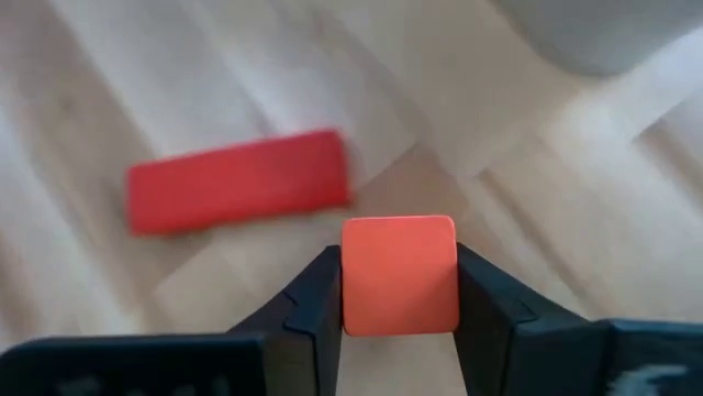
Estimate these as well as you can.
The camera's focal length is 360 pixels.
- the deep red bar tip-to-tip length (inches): 3.0
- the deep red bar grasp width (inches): 1.0
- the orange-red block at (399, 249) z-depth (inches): 3.7
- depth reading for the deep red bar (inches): 4.6
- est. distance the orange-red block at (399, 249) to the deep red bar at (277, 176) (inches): 2.0
